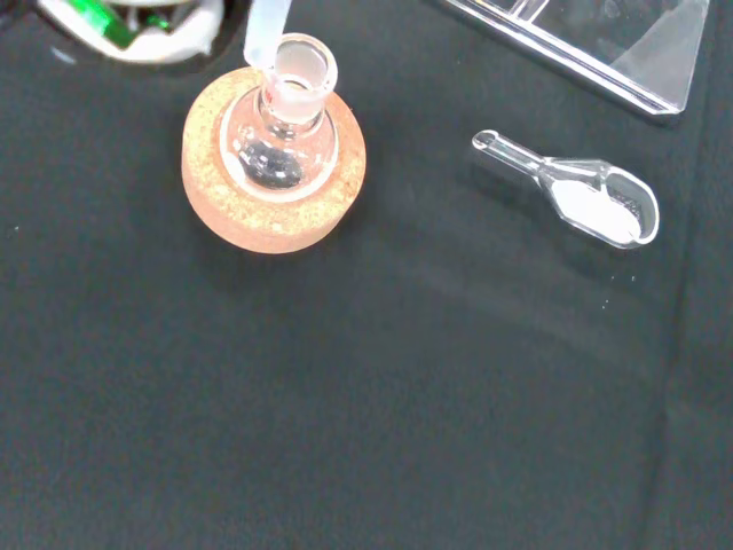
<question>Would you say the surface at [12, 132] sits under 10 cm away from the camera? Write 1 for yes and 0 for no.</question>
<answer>0</answer>
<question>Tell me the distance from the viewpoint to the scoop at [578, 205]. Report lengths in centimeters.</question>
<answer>36.6 cm</answer>
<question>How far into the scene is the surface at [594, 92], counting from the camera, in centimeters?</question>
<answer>40.0 cm</answer>
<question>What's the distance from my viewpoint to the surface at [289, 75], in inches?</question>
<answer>9.8 in</answer>
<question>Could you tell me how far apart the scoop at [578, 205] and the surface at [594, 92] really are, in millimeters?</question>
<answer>78 mm</answer>
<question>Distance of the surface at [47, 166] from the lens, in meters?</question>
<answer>0.300 m</answer>
